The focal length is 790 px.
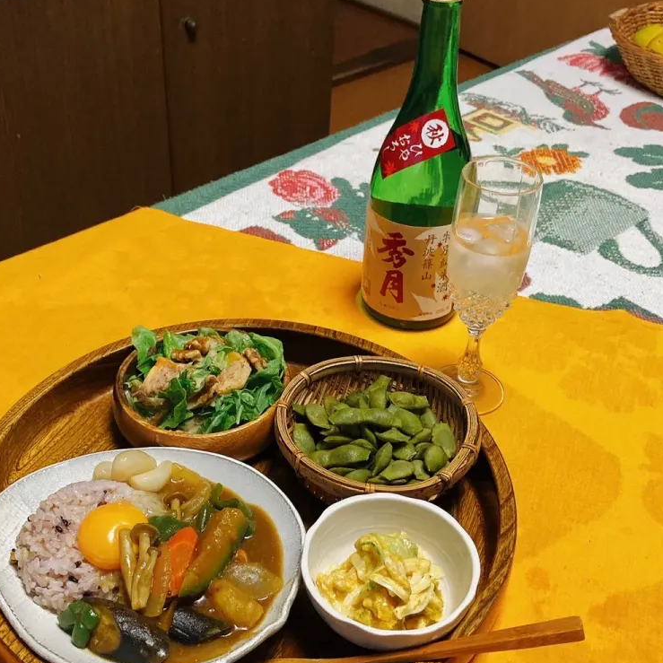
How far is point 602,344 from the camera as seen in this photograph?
1054 millimetres

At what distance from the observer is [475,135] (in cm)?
155

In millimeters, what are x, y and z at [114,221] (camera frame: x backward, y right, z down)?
(-1268, -353, -179)

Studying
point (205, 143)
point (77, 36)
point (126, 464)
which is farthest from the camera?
point (205, 143)

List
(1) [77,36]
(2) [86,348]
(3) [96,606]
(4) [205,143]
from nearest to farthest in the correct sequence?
(3) [96,606] → (2) [86,348] → (1) [77,36] → (4) [205,143]

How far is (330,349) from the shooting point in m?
0.98

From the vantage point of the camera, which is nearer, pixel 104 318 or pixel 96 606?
pixel 96 606

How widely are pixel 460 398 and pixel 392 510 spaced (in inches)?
6.2

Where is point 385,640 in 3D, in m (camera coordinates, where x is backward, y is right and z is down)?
(-0.62, 0.04, 0.24)

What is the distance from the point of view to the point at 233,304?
1.10 m

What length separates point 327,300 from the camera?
3.66ft

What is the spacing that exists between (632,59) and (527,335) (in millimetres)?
940

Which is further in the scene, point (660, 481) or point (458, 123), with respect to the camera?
point (458, 123)

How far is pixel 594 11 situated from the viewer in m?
3.56

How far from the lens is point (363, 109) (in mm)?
3598

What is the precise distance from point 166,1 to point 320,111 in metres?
0.79

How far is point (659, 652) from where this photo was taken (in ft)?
2.30

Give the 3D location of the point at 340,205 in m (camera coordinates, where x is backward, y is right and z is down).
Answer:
(-1.35, 0.01, -0.22)

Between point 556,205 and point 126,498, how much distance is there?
3.08ft

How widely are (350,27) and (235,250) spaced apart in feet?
11.7

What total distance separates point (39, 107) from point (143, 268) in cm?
115

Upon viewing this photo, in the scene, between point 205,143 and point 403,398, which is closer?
point 403,398

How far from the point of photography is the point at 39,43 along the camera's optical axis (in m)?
1.98
